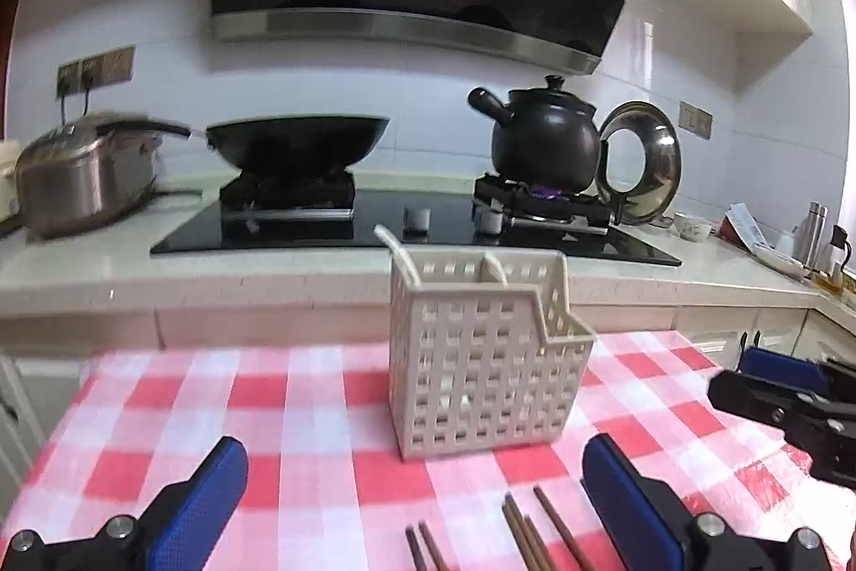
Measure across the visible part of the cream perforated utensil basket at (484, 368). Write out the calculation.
Physical span: about 16.2 cm
Edges: (481, 247), (500, 448)
Apparent span = sqrt((500 - 481)^2 + (448 - 247)^2) = 202 px
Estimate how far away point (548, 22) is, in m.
0.697
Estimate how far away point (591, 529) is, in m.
0.249
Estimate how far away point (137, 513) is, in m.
0.221
